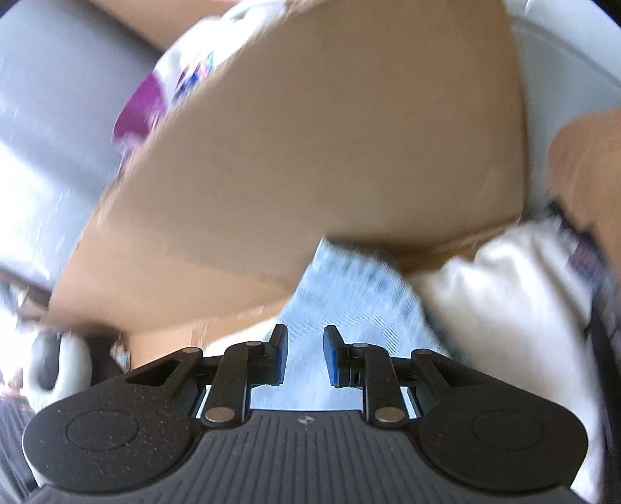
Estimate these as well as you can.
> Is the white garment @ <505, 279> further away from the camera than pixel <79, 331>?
no
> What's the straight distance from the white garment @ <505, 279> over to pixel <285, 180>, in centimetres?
14.8
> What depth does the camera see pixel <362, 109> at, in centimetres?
8.9
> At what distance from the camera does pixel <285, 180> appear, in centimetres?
12.5
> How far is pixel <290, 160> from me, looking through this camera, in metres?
0.112
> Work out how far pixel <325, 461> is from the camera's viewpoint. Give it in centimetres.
4.4
